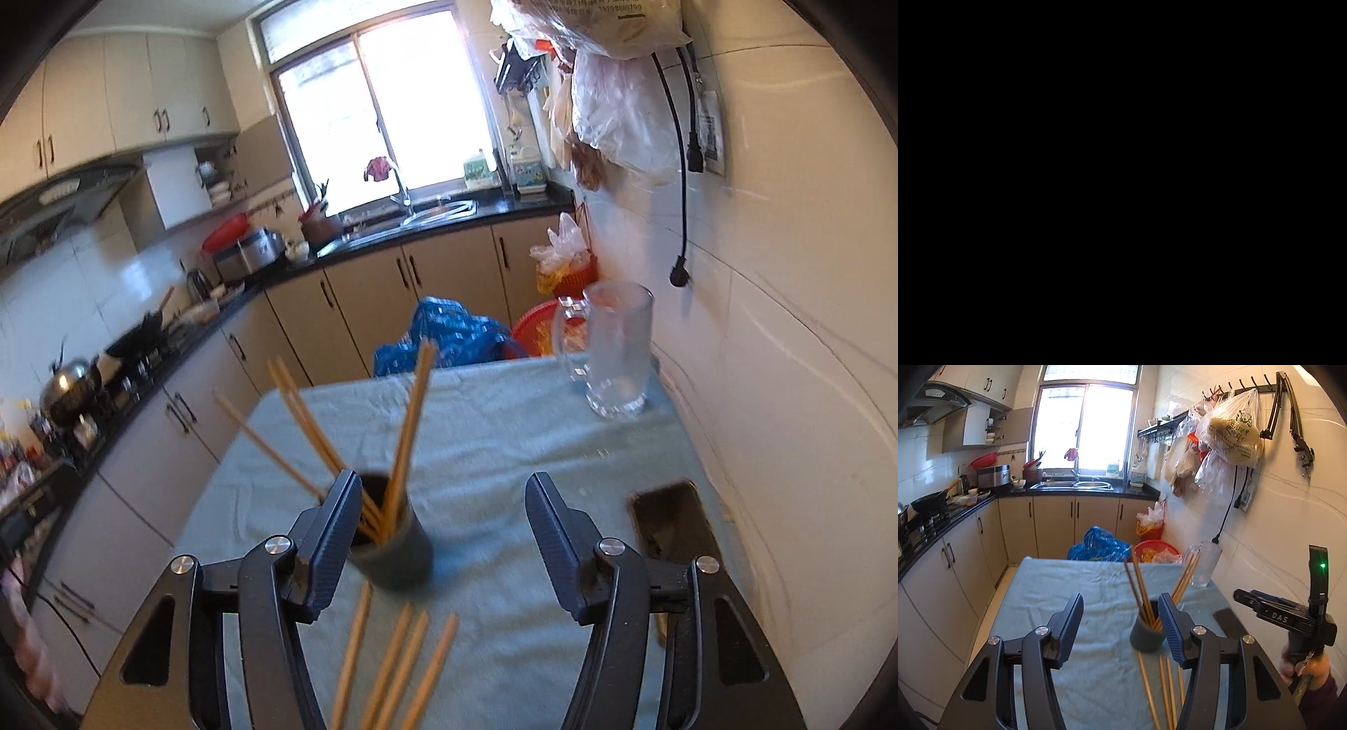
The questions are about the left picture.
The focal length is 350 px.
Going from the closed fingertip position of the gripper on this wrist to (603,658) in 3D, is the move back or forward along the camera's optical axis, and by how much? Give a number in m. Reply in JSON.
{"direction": "back", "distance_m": 0.087}

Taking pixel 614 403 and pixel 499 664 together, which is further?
pixel 614 403

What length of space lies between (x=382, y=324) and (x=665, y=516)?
1424mm

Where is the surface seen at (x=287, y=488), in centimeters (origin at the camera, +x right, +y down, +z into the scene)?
(-21.7, 14.0, 43.2)

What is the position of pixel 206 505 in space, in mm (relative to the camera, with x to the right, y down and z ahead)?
(-378, 186, 433)

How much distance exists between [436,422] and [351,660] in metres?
0.32

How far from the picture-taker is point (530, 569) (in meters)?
0.28

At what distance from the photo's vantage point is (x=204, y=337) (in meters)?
1.09

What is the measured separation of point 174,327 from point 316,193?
1120mm

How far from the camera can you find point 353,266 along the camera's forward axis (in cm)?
137.6

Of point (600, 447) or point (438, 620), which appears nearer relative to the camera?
point (438, 620)

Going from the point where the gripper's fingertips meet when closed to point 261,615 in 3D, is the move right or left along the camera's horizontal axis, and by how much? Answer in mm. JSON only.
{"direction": "left", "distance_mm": 38}

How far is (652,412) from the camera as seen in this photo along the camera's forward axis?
380mm

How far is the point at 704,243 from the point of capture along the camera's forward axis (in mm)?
377

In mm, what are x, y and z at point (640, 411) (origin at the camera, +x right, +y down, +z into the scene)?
(252, 31, 387)

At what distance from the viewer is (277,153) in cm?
148.4

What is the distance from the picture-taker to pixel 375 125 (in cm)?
148.0

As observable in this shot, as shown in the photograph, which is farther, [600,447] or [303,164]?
[303,164]

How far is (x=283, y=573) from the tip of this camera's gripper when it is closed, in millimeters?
74

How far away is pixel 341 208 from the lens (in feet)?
5.80

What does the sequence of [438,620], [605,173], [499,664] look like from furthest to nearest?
1. [605,173]
2. [438,620]
3. [499,664]

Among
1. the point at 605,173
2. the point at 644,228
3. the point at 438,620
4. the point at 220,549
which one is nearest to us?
the point at 438,620

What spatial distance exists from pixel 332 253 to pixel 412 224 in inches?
14.78

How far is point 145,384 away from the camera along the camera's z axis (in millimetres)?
860

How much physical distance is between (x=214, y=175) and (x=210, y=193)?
11.6cm

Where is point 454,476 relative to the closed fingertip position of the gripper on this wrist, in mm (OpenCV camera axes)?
(12, 66, 260)

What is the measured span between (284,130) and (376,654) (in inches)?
90.20
